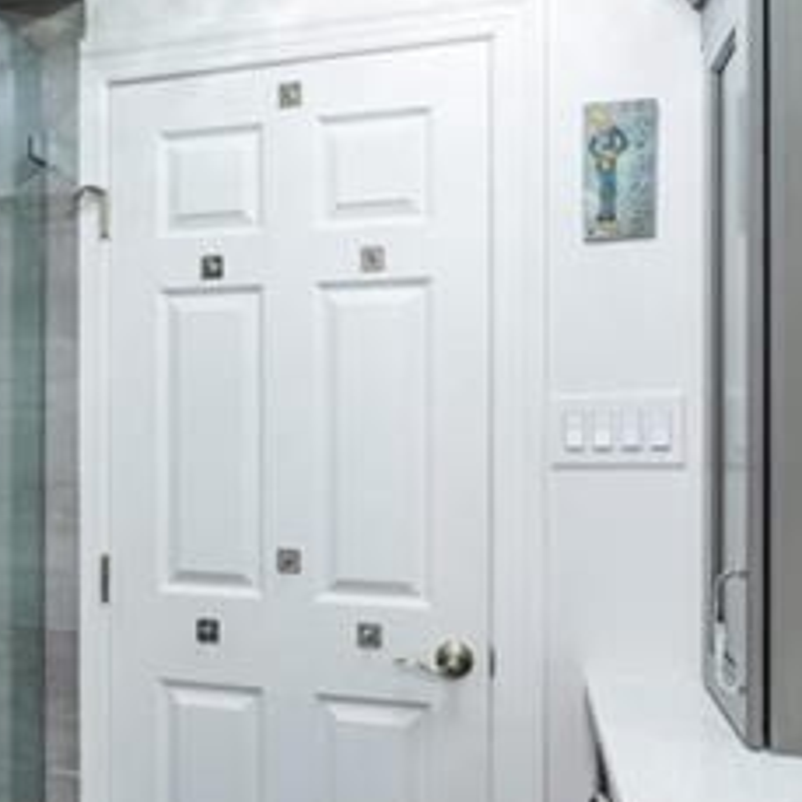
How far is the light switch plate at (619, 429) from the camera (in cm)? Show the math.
Edge pixels: (551, 431), (687, 428)
True size ≈ 25.5 cm
Apparent size = √((687 - 551)² + (431 - 428)²) = 136 px
Focal length ≈ 910 px
Distance = focal length · true size / apparent size = 910 · 25.5 / 136 = 170.6 cm
